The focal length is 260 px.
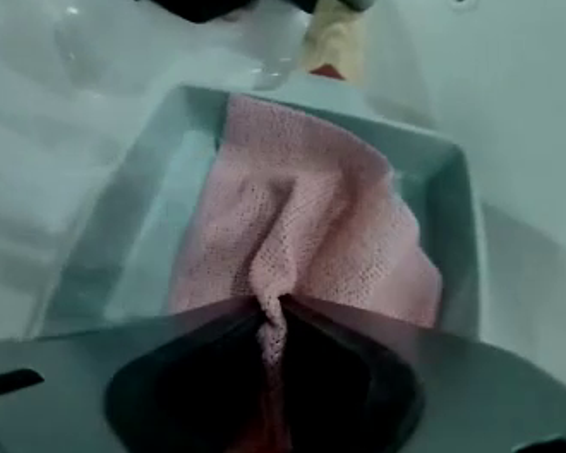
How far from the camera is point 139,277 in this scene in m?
0.119

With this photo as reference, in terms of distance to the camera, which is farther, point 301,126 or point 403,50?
point 403,50

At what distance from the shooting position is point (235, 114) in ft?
0.420

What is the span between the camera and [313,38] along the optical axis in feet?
0.394

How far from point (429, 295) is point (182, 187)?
5.53 inches

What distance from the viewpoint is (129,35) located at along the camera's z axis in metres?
0.144

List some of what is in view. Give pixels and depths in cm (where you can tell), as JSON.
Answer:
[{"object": "pan wall", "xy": [132, 194], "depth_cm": 11.3}, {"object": "scrubber", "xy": [314, 229]}]

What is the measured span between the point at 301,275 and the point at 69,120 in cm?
17.6

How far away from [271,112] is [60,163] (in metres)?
0.135

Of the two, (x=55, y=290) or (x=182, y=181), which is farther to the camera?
(x=182, y=181)

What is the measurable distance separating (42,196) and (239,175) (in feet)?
0.388

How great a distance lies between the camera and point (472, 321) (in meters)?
0.089

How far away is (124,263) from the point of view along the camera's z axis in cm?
11.9

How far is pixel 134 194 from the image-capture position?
0.375ft

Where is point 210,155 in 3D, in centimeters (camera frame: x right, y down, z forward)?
(-4.2, -4.0, 14.1)

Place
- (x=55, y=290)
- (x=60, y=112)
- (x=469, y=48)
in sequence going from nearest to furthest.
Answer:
1. (x=55, y=290)
2. (x=469, y=48)
3. (x=60, y=112)

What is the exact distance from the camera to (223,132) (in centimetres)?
13.5

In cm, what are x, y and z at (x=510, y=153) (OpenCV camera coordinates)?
(11.8, -3.1, 10.6)
